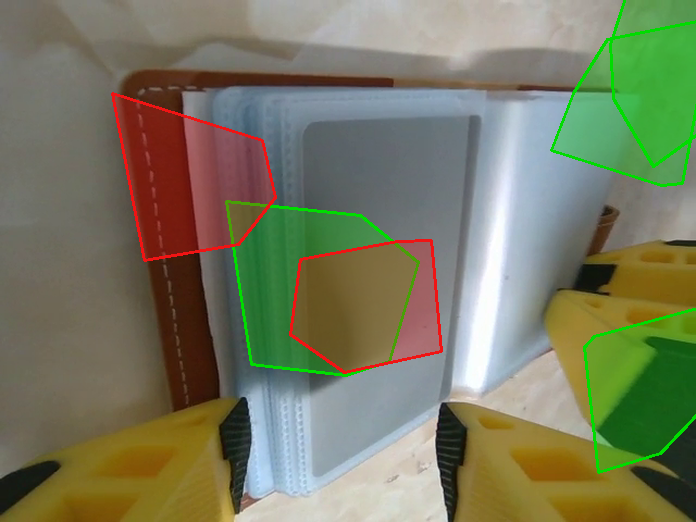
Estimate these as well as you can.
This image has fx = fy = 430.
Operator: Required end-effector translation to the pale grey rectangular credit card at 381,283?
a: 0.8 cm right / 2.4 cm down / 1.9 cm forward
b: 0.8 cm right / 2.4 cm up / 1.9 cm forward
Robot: b: 0.8 cm right / 2.4 cm up / 1.9 cm forward
